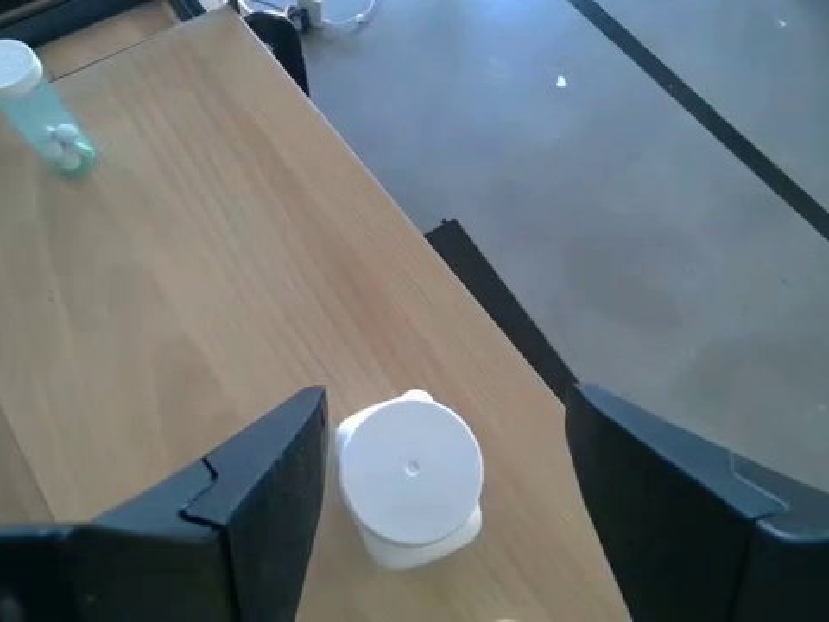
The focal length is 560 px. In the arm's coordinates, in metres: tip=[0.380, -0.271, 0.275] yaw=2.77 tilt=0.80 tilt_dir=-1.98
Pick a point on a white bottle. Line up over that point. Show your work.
White bottle: pixel (405, 441)
Spot straight below the gripper: (433, 456)
Gap right in the picture ≈ -0.008 m
Gap up in the picture ≈ 0.003 m
Picture right, in the arm's axes = (cos(yaw), sin(yaw)) = (cos(2.77), sin(2.77)) = (-0.932, 0.363)
Picture up, in the arm's axes = (-sin(yaw), cos(yaw)) = (-0.363, -0.932)
Move = gap right × picture right + gap up × picture up = -0.008 × (-0.932, 0.363) + 0.003 × (-0.363, -0.932) = (0.006, -0.006) m
Target = tip + move = (0.380, -0.271) + (0.006, -0.006) = (0.386, -0.277) m
Distance to move = √(0.006² + (-0.006)²) = 0.008 m
Lined up to begin with (within 0.02 m)? 0.008 < 0.02, so yes
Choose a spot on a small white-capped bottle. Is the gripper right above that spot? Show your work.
Small white-capped bottle: pixel (6, 76)
Spot straight below the gripper: (433, 456)
Gap right in the picture ≈ -0.166 m
Gap up in the picture ≈ 0.146 m
Picture right, in the arm's axes = (cos(yaw), sin(yaw)) = (cos(2.77), sin(2.77)) = (-0.932, 0.363)
Picture up, in the arm's axes = (-sin(yaw), cos(yaw)) = (-0.363, -0.932)
Move = gap right × picture right + gap up × picture up = -0.166 × (-0.932, 0.363) + 0.146 × (-0.363, -0.932) = (0.102, -0.196) m
Target = tip + move = (0.380, -0.271) + (0.102, -0.196) = (0.482, -0.467) m
Distance to move = √(0.102² + (-0.196)²) = 0.221 m
Lined up (within 0.02 m)? 0.221 ≥ 0.02, so no
